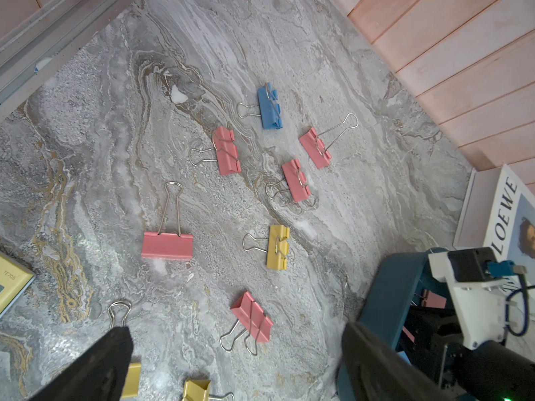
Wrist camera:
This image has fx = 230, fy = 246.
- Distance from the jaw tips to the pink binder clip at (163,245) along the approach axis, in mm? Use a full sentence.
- Along the tool axis, the pink binder clip at (163,245) sits beyond the tool tip by 126 millimeters.
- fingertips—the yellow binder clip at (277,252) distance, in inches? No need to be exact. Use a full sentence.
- The gap from the gripper tips to the yellow binder clip at (277,252) is around 7 inches.
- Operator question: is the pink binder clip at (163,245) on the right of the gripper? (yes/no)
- No
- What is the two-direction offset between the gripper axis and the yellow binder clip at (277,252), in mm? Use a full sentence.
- The alignment correction needed for the yellow binder clip at (277,252) in the tool frame is 48 millimeters right and 80 millimeters down.
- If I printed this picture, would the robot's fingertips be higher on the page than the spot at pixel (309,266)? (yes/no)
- No.
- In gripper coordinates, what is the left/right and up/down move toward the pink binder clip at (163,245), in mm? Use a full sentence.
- Aligning the claw with the pink binder clip at (163,245) in the end effector's frame takes 75 millimeters left and 50 millimeters down.
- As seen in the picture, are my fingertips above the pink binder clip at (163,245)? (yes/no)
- No.
